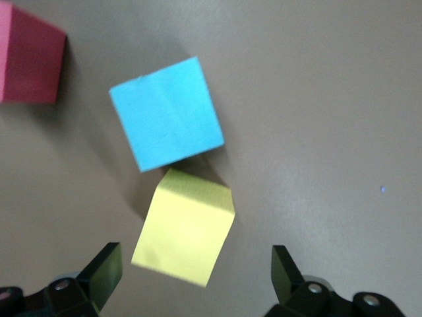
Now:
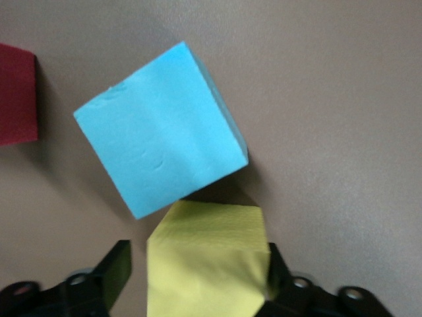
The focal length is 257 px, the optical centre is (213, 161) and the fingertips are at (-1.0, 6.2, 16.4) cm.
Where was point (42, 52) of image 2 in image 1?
[73, 33]
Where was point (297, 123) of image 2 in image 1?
[261, 125]
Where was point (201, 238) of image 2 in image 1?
[192, 195]
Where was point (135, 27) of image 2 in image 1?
[153, 31]
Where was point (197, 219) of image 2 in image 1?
[187, 183]
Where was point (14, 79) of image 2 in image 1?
[46, 51]
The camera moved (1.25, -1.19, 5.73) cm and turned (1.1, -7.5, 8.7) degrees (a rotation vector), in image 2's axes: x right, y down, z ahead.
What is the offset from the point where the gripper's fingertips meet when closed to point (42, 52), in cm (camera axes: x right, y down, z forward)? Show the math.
In image 1: (73, 33)
Lens distortion: small
With the camera's turn undone = (73, 33) rotated by (-1.1, 7.5, -8.7) degrees = (99, 65)
Disparity in x = 99 - 42 = 57 px
Pixels from centre = 99 - 213 = -114 px
Depth = (focal length · move right - pixels from centre · move ahead) / disparity = (257 · 1.25 - (-114) · 5.73) / 57 = (321.25 - (-653.22)) / 57 = 974.47 / 57 = 17.1 cm
Right of the camera = (x - centre x) · depth / focal length = (42 - 213) · 17.1 / 257 = -11.4 cm
Down from the camera = (y - centre y) · depth / focal length = (52 - 161) · 17.1 / 257 = -7.3 cm
Offset = (right, down, depth) - fingertips = (-11.4, -7.3, 17.1) - (-1.0, 6.2, 16.4) = (-10.4, -13.5, 0.7) cm
Between the fingers? no
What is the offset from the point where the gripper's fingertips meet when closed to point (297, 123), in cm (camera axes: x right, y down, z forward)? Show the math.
In image 1: (261, 125)
Lens distortion: small
With the camera's turn undone = (261, 125) rotated by (-1.1, 7.5, -8.7) degrees = (291, 119)
Disparity in x = 291 - 297 = -6 px, too small to triangulate
Depth by eye ≈ 16.3 cm
Right of the camera = (x - centre x) · depth / focal length = (297 - 213) · 16.3 / 257 = 5.3 cm
Down from the camera = (y - centre y) · depth / focal length = (123 - 161) · 16.3 / 257 = -2.4 cm
Offset = (right, down, depth) - fingertips = (5.3, -2.4, 16.3) - (-1.0, 6.2, 16.4) = (6.3, -8.6, -0.1) cm
Between the fingers? no
